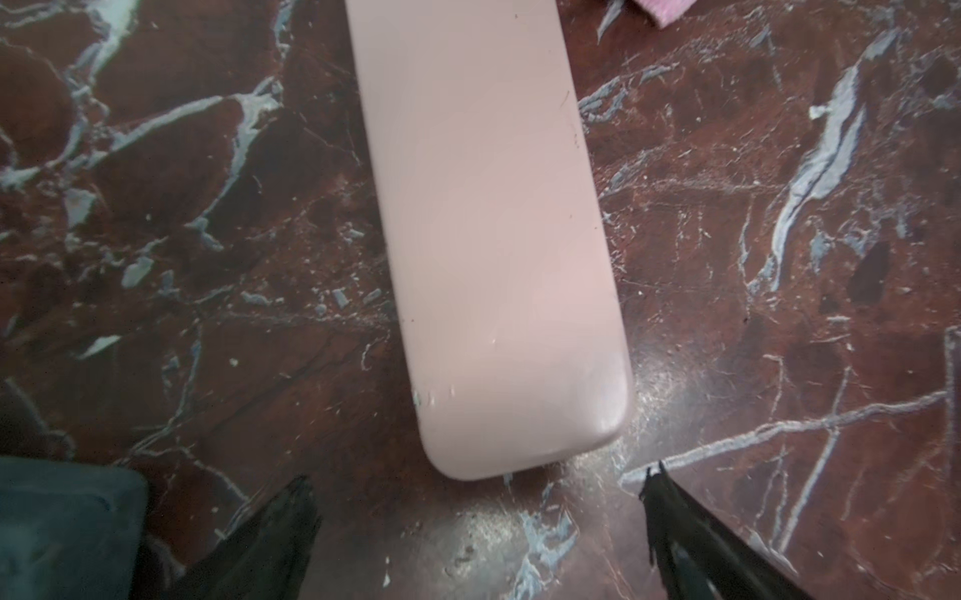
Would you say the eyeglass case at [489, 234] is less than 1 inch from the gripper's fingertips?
No.
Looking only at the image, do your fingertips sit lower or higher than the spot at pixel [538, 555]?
Higher.
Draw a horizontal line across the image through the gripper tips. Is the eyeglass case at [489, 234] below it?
No.
